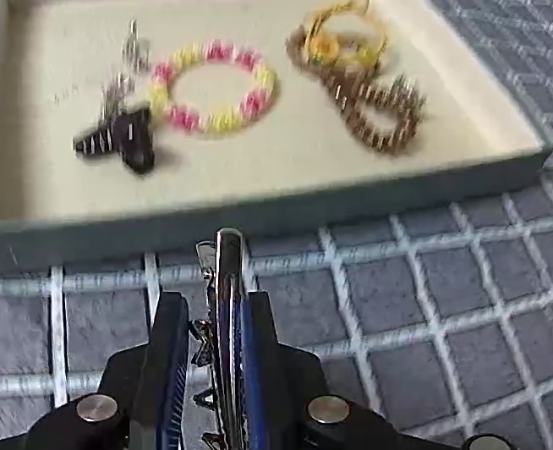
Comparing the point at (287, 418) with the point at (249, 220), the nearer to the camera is the point at (287, 418).
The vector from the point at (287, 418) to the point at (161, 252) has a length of 14.5 centimeters.
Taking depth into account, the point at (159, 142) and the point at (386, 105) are 12.8 centimeters apart.
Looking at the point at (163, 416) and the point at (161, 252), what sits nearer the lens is the point at (163, 416).
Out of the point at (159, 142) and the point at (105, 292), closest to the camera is the point at (105, 292).
